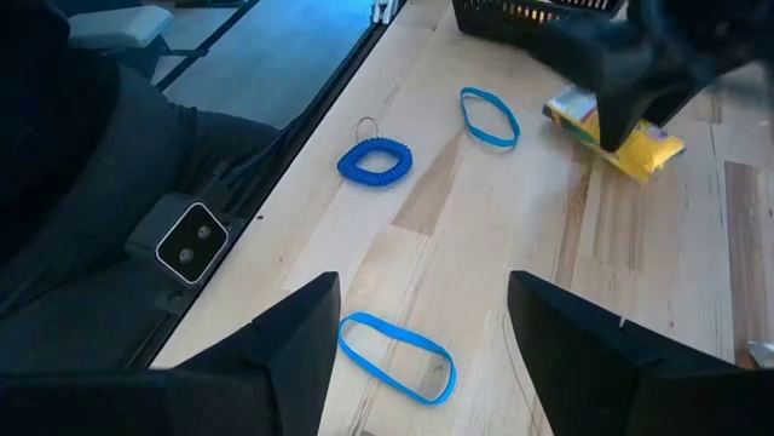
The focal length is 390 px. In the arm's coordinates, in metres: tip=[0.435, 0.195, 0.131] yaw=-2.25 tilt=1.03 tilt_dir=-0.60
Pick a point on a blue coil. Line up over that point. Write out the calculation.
Blue coil: at (375, 160)
Where the gripper would land: (446, 401)
Offset right in the picture ≈ -0.043 m
Offset up in the picture ≈ 0.180 m
Picture right, in the arm's axes = (cos(yaw), sin(yaw)) = (cos(-2.25), sin(-2.25)) = (-0.628, -0.778)
Picture up, in the arm's axes = (-sin(yaw), cos(yaw)) = (0.778, -0.628)
Move = offset right · picture right + offset up · picture up = -0.043 · (-0.628, -0.778) + 0.180 · (0.778, -0.628) = (0.167, -0.080) m
New position = tip + move = (0.435, 0.195) + (0.167, -0.080) = (0.602, 0.115) m
Length of the move = √(0.167² + (-0.080)²) = 0.185 m
Already lined up (within 0.02 m)? 0.185 ≥ 0.02, so no
